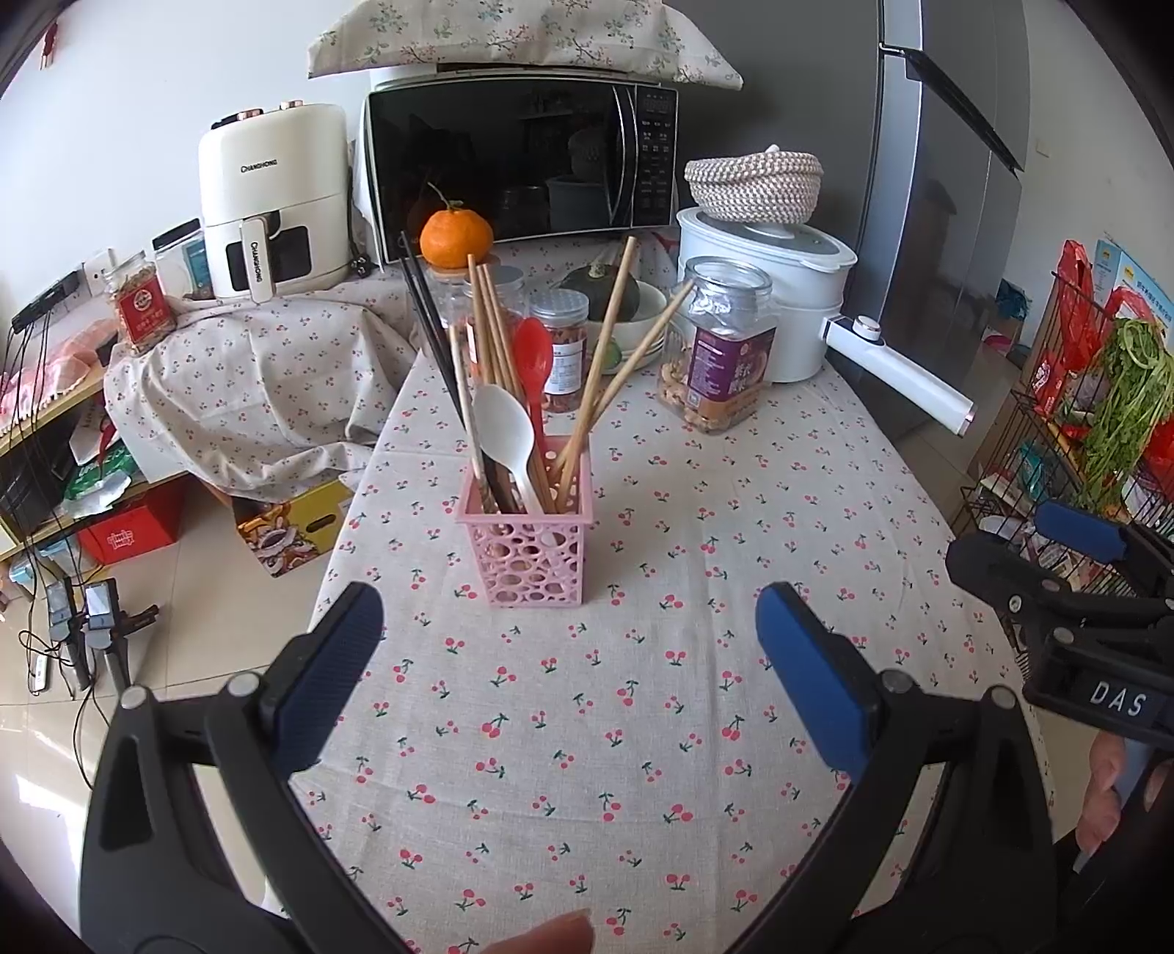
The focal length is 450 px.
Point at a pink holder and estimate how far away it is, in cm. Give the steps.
Pixel: (532, 558)
Opposite edges: (468, 532), (591, 523)
Span in pixels = sqrt((591 - 468)^2 + (532 - 523)^2) = 123 px
Physical span: about 7.2 cm
Depth = focal length * physical span / span in pixels = 450 * 7.2 / 123 = 26.3 cm
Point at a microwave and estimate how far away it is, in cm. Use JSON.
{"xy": [540, 150], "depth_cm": 50.6}
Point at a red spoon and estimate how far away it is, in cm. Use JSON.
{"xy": [532, 339], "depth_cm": 28.0}
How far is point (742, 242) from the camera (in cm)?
41.0
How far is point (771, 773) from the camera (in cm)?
20.8
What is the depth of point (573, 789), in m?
0.21
